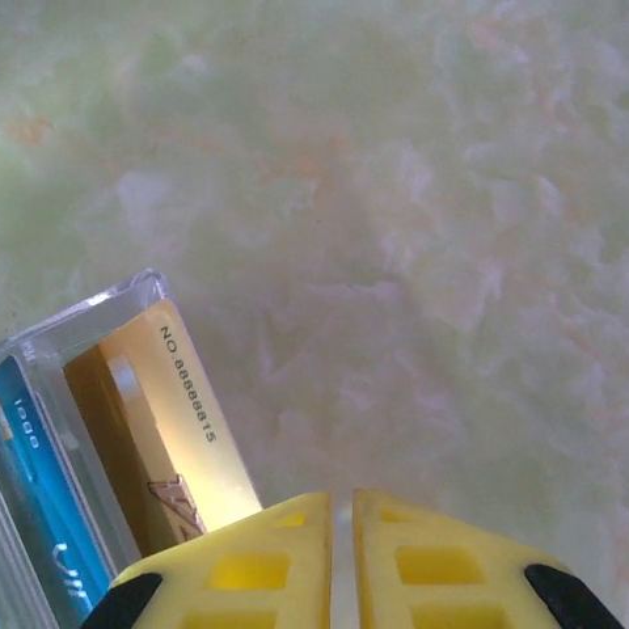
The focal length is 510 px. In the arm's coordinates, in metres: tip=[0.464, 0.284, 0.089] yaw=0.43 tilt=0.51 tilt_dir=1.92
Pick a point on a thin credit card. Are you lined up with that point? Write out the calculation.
Thin credit card: pixel (12, 431)
Where the gripper would land: (331, 446)
Error right in the picture ~ -0.077 m
Error up in the picture ~ 0.013 m
Picture right, in the arm's axes = (cos(yaw), sin(yaw)) = (cos(0.43), sin(0.43)) = (0.909, 0.417)
Picture up, in the arm's axes = (-sin(yaw), cos(yaw)) = (-0.417, 0.909)
Move = error right * picture right + error up * picture up = -0.077 * (0.909, 0.417) + 0.013 * (-0.417, 0.909) = (-0.075, -0.020) m
New position = tip + move = (0.464, 0.284) + (-0.075, -0.020) = (0.389, 0.264) m
Distance to move = sqrt((-0.075)**2 + (-0.020)**2) = 0.078 m
Lined up (within 0.02 m)? 0.078 >= 0.02, so no
